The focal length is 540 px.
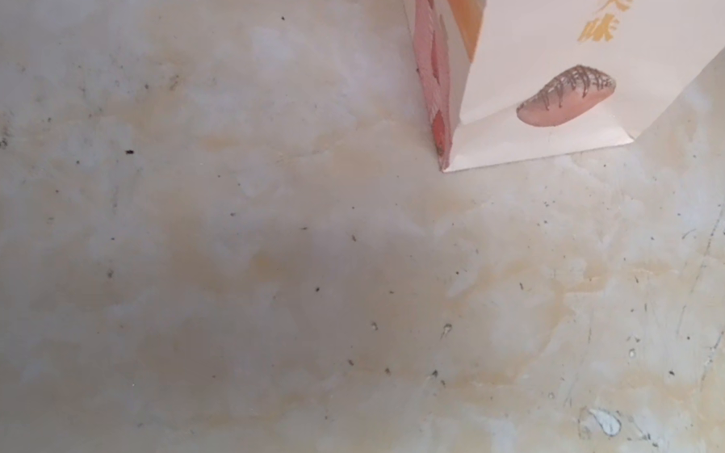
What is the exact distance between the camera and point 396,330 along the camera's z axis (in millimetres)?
245

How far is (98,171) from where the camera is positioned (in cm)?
26.6

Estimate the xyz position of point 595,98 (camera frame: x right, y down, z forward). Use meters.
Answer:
(0.102, -0.053, 0.223)

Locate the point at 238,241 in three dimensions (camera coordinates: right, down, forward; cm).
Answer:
(-4.8, 0.6, 25.7)

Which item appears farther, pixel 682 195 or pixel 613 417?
pixel 682 195

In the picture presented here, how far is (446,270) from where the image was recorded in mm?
252

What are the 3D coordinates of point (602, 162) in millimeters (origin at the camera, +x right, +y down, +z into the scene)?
(125, -32, 265)

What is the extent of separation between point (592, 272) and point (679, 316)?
0.166 ft

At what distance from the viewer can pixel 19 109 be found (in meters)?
0.273

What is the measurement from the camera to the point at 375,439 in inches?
9.20

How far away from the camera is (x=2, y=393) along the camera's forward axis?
9.59 inches

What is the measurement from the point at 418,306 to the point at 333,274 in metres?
0.039

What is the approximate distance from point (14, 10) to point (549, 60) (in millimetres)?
229

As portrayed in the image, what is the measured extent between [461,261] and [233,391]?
0.340 feet

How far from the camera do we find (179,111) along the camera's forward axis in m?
0.273

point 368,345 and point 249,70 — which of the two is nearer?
point 368,345

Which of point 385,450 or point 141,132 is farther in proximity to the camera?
point 141,132

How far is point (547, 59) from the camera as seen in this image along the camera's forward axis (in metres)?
0.189

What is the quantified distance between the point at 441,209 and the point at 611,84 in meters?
0.095

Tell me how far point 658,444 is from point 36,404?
248 millimetres

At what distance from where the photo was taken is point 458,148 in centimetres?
24.4
